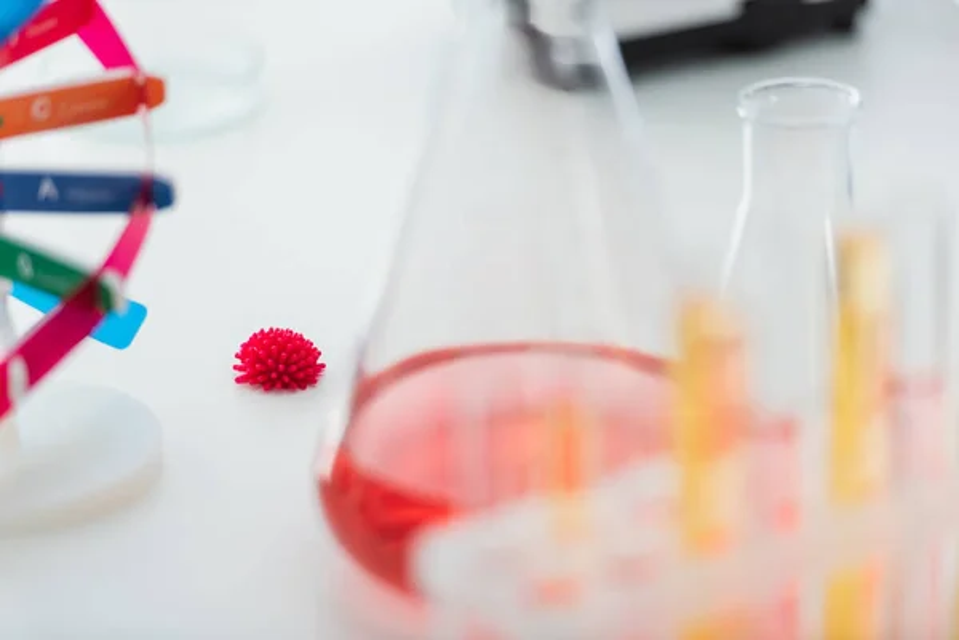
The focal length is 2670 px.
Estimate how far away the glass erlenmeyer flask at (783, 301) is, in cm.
73.3
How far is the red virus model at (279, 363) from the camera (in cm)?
77.9
